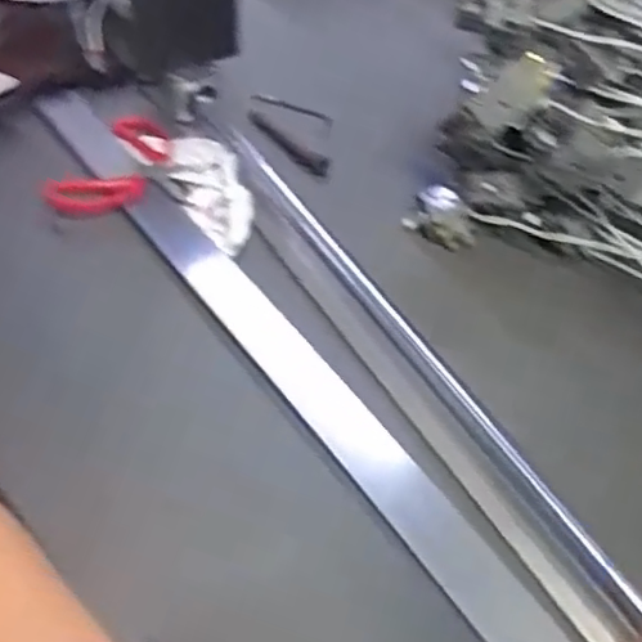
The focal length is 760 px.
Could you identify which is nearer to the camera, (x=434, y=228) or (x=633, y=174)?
(x=633, y=174)

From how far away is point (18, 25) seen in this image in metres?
0.74

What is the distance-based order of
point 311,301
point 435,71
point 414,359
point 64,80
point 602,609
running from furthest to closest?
point 435,71
point 64,80
point 311,301
point 414,359
point 602,609

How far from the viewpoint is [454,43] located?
845 millimetres

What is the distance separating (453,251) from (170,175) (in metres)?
0.24

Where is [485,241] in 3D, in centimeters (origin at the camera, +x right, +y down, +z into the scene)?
(13.4, -6.6, 61.4)

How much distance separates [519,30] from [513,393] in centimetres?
25.0

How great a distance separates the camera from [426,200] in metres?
0.61

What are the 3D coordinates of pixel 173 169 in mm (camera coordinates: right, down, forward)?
(-122, -126, 626)

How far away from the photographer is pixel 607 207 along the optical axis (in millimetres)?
549

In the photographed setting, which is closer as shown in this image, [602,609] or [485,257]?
[602,609]

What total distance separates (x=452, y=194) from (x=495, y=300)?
0.09 metres

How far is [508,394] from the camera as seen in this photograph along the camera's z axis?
530mm

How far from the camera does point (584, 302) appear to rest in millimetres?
564

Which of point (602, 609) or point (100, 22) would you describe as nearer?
point (602, 609)

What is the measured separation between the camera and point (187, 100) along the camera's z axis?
0.66 m

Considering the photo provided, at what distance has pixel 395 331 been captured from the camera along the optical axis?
0.50 meters

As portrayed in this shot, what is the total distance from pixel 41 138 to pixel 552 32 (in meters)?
0.43

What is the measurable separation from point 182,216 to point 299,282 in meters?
0.11

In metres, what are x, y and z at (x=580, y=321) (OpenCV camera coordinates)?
(0.191, -0.001, 0.553)

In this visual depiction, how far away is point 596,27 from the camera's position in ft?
1.69

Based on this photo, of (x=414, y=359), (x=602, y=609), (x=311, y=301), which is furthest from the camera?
(x=311, y=301)

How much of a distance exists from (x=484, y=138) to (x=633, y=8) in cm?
13.4
